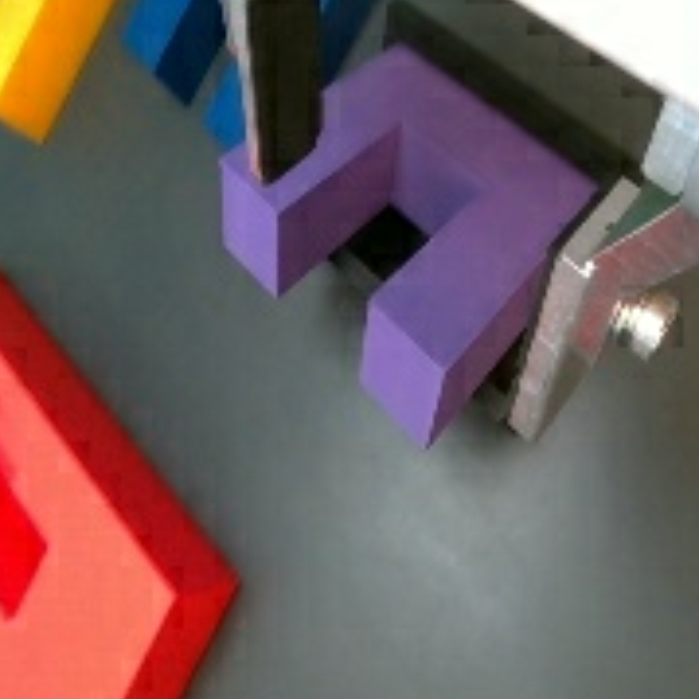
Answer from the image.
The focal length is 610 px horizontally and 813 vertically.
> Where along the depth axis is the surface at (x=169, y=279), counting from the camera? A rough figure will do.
33 centimeters
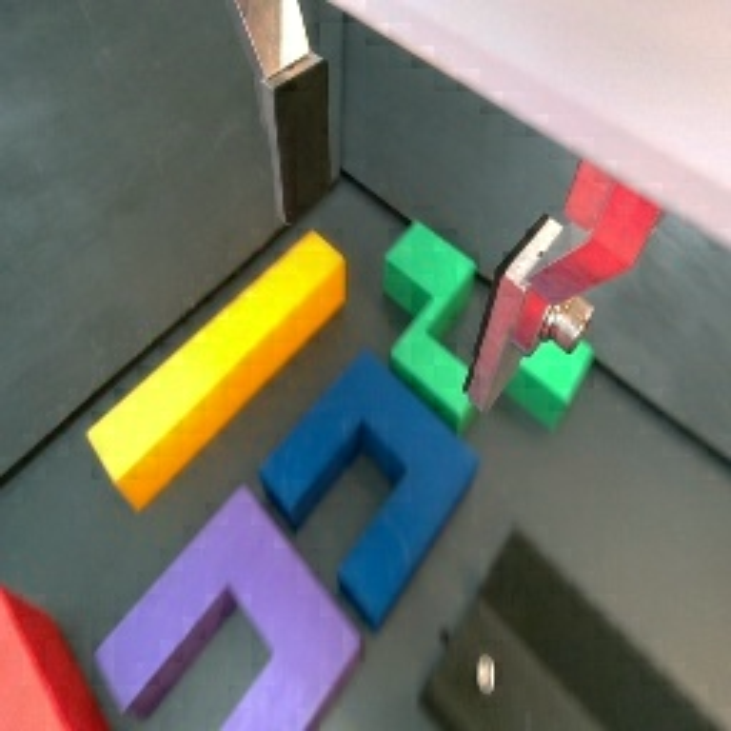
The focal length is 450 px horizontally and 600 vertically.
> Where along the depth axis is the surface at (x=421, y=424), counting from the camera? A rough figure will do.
29 centimeters
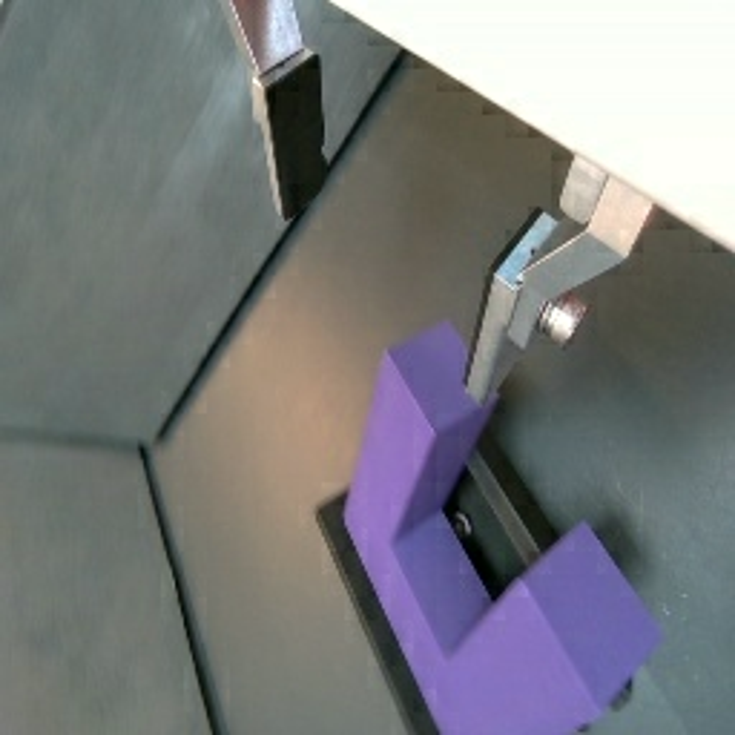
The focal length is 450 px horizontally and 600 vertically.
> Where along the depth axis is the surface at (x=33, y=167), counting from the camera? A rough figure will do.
31 centimeters
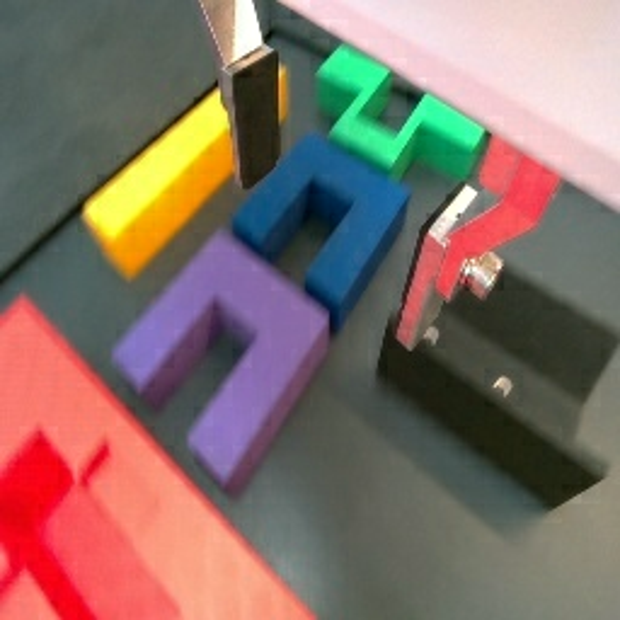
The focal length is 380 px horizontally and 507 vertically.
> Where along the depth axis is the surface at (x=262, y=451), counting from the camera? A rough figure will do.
24 centimeters
